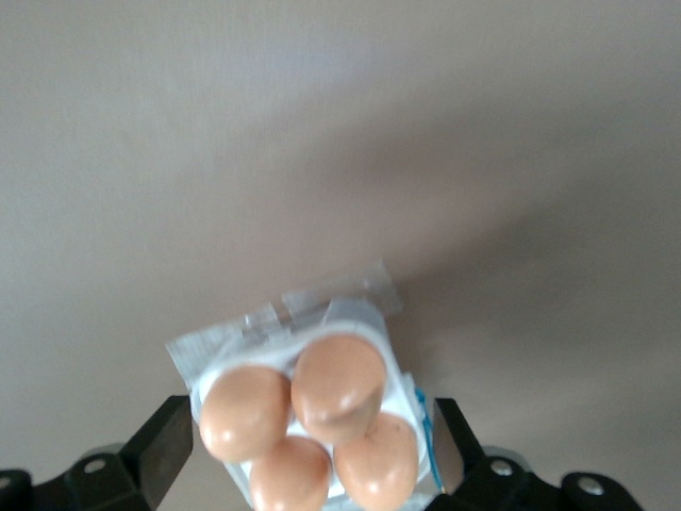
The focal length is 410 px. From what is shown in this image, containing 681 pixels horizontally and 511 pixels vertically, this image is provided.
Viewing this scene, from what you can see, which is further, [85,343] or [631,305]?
[85,343]

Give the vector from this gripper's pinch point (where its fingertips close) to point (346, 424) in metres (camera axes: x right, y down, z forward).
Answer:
(0.012, 0.008, 0.003)

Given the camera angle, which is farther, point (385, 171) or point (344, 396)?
point (385, 171)

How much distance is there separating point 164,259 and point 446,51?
170mm

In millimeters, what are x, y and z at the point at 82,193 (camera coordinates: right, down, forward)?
(-132, -32, 207)

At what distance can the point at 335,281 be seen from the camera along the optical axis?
0.215 metres

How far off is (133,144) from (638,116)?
235 mm

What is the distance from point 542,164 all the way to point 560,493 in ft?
0.468

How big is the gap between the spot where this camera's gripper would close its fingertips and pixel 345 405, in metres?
0.012

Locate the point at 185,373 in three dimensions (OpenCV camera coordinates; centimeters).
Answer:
(-9.1, 6.7, 23.8)

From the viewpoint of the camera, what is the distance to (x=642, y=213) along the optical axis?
0.644 feet

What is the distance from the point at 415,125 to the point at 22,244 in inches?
8.36

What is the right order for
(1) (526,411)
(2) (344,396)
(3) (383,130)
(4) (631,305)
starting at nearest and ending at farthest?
(2) (344,396) < (3) (383,130) < (4) (631,305) < (1) (526,411)

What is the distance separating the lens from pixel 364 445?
0.176 m

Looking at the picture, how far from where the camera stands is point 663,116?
0.182 m

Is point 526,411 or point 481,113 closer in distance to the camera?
point 481,113

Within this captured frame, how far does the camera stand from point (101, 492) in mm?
96

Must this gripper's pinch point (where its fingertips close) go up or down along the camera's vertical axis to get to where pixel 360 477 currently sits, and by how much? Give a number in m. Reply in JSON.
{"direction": "down", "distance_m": 0.033}

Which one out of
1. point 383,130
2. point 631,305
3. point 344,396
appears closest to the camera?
point 344,396

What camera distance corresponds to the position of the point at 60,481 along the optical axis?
103 millimetres

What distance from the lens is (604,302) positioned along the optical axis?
211mm

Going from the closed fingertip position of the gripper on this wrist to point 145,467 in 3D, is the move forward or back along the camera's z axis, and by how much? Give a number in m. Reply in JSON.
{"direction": "back", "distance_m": 0.049}

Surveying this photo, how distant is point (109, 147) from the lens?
7.83 inches

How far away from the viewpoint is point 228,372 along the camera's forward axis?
19.6cm

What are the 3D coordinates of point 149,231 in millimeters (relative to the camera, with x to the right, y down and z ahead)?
(-100, -13, 212)

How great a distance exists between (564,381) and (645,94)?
0.149 metres

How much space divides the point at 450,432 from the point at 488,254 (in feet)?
0.353
